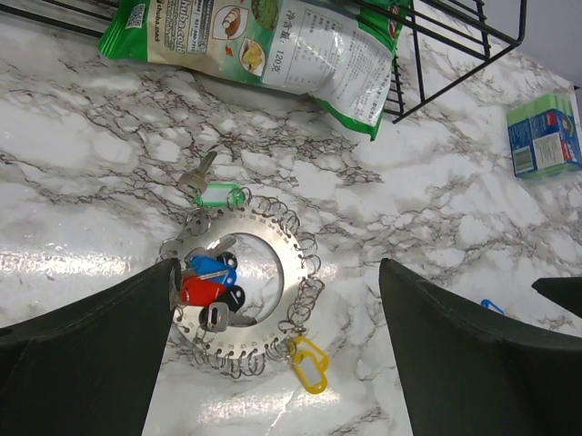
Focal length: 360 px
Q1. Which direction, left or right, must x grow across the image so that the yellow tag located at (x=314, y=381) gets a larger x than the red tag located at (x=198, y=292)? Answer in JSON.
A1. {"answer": "right"}

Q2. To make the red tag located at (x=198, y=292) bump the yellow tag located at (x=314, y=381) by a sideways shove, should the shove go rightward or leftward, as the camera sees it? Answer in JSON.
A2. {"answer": "rightward"}

